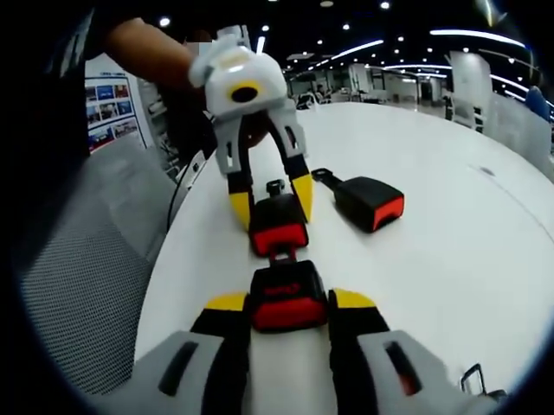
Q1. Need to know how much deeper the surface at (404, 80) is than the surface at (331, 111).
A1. About 258.7 centimetres further away.

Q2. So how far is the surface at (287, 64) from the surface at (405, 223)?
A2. My estimate is 665.0 centimetres.

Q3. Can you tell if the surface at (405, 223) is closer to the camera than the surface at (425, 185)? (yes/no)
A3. yes

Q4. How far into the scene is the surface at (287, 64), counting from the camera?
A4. Somewhere near 461.2 centimetres.

